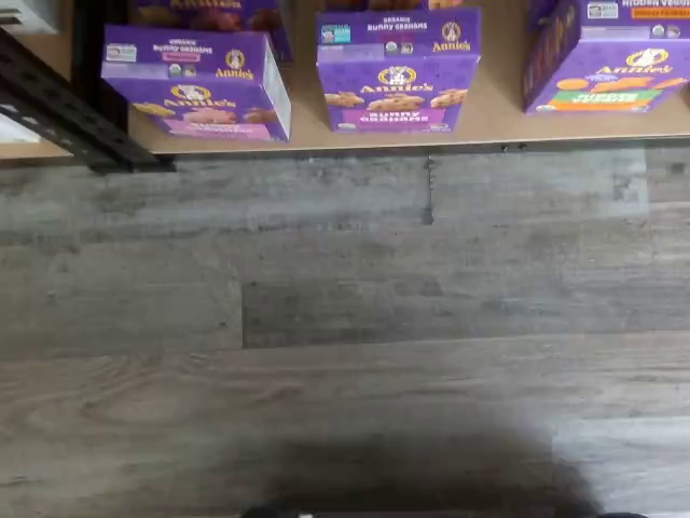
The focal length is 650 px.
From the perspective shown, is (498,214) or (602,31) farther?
(498,214)

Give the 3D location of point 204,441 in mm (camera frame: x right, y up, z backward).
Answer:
(-181, -207, -789)

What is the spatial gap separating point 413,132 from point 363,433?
359 millimetres

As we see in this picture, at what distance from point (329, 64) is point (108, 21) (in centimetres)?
31.6

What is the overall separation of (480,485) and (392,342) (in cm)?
19.4

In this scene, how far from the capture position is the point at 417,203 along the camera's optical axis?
808 mm

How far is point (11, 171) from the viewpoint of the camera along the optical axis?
834 mm

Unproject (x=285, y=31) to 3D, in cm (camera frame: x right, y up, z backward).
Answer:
(-7.2, 24.7, -67.7)

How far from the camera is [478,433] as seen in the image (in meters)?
0.776

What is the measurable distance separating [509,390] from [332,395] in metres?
0.212

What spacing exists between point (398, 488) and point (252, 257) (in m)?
0.329

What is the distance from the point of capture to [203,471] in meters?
0.786

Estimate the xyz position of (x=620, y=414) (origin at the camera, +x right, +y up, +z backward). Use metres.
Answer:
(0.314, -0.170, -0.773)

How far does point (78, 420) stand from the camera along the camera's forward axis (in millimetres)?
798

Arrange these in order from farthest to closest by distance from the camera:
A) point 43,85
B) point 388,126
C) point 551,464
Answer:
point 551,464 → point 388,126 → point 43,85

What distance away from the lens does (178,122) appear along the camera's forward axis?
677mm

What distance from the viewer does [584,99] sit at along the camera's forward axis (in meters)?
0.685

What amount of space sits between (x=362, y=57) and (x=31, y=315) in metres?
0.539

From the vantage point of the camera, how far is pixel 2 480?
793 mm

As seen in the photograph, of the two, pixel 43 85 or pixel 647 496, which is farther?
pixel 647 496

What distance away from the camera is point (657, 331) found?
0.781 m

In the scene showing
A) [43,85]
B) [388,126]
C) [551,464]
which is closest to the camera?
[43,85]

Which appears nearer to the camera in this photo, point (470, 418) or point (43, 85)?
point (43, 85)
